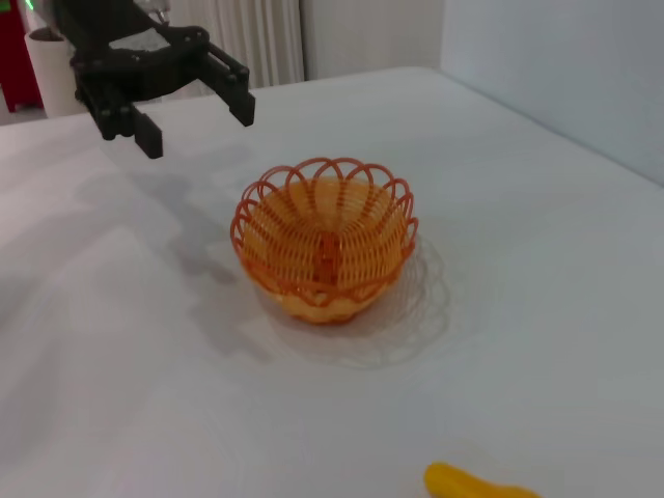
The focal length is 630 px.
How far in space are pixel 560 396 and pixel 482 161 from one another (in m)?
0.31

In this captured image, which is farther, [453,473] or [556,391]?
[556,391]

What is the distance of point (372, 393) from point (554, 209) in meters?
0.26

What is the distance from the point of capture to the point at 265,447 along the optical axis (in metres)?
0.31

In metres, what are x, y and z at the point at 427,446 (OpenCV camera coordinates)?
(0.044, 0.096, 0.309)

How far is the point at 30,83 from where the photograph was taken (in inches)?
93.59

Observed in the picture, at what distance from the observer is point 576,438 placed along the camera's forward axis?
0.31m

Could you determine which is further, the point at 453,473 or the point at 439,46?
the point at 439,46

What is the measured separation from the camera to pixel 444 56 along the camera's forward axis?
82.8 cm

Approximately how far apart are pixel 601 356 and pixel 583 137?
1.063 ft

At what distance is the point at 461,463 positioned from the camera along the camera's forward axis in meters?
0.30

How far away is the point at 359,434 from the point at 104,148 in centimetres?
47.2

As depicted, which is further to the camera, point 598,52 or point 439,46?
point 439,46

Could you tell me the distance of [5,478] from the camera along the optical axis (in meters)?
0.30

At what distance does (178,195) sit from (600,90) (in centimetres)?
39.7

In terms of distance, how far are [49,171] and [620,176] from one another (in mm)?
531

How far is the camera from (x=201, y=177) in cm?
59.0

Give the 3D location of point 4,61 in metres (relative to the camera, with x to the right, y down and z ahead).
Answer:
(-1.218, -0.689, 2.312)

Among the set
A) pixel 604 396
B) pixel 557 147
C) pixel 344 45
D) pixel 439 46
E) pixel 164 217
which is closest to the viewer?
pixel 604 396

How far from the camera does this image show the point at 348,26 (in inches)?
54.68

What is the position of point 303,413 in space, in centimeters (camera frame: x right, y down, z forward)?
(-1.8, 8.6, 33.1)

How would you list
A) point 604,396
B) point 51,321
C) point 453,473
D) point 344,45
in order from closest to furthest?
point 453,473 < point 604,396 < point 51,321 < point 344,45

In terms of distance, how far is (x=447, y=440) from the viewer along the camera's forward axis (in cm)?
31.2
